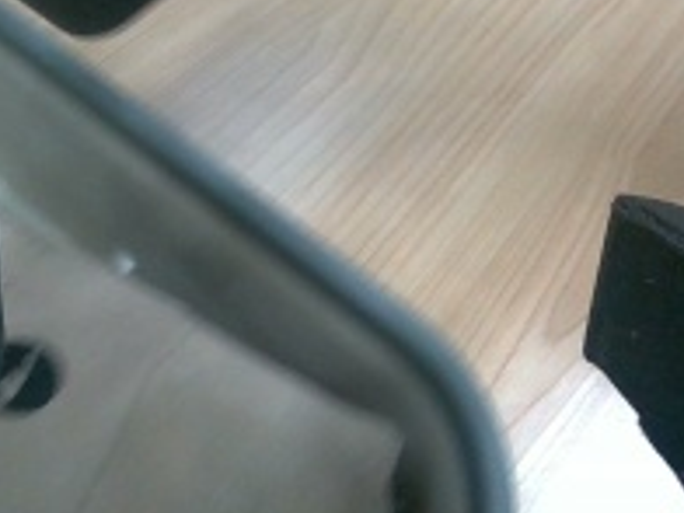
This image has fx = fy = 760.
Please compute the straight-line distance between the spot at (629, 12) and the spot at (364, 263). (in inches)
6.4
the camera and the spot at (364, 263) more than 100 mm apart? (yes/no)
Yes
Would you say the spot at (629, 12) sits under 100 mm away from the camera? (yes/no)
No
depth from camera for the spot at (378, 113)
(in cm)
27.6
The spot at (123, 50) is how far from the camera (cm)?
27.2
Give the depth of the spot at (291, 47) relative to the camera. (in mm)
284
